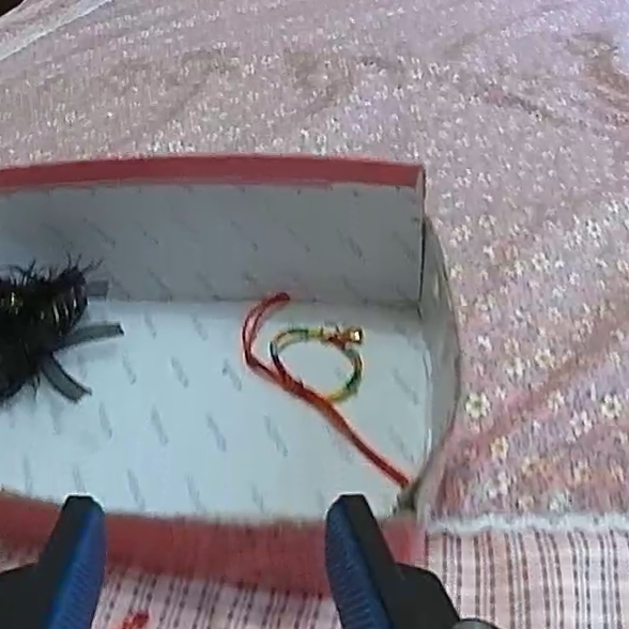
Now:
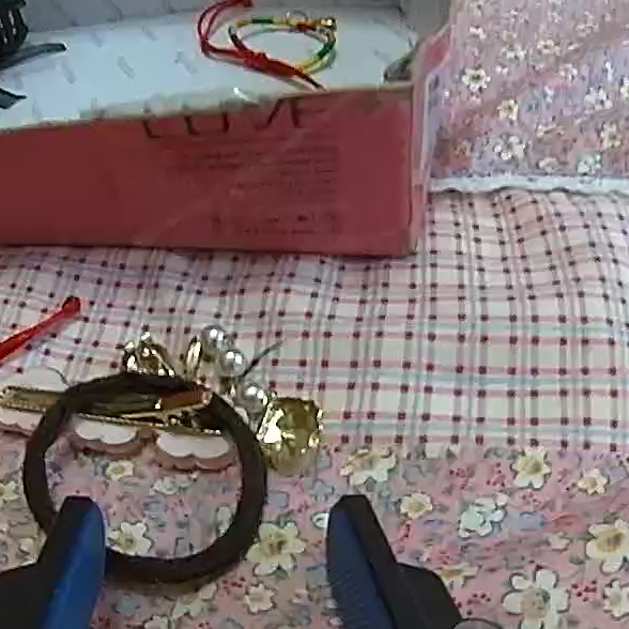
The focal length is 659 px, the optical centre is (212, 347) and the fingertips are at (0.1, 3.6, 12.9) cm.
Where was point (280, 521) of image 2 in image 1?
out of view
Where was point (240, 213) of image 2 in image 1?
[279, 573]
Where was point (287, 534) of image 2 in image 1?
out of view
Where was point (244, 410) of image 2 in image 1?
out of view
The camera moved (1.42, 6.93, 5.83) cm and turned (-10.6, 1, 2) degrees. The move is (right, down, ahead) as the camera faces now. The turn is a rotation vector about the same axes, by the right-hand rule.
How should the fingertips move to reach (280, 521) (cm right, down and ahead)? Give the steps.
Match in image 1: out of view, so can't triangulate
Estimated depth ≈ 13.1 cm
Right of the camera = (x − centre x) × depth ÷ focal length = (280 − 212) × 13.1 ÷ 659 = 1.4 cm
Down from the camera = (y − centre y) × depth ÷ focal length = (521 − 347) × 13.1 ÷ 659 = 3.5 cm
From the fingertips = (right, down, depth) − fingertips = (1.4, 3.5, 13.1) − (0.1, 3.6, 12.9) = (1.3, -0.1, 0.2) cm
Between the fingers? yes
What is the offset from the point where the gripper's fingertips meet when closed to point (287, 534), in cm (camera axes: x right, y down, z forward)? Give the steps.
Match in image 1: out of view, so can't triangulate
Estimated depth ≈ 12.9 cm
Right of the camera = (x − centre x) × depth ÷ focal length = (287 − 212) × 12.9 ÷ 659 = 1.5 cm
Down from the camera = (y − centre y) × depth ÷ focal length = (534 − 347) × 12.9 ÷ 659 = 3.7 cm
From the fingertips = (right, down, depth) − fingertips = (1.5, 3.7, 12.9) − (0.1, 3.6, 12.9) = (1.4, 0.1, 0.0) cm
Between the fingers? yes
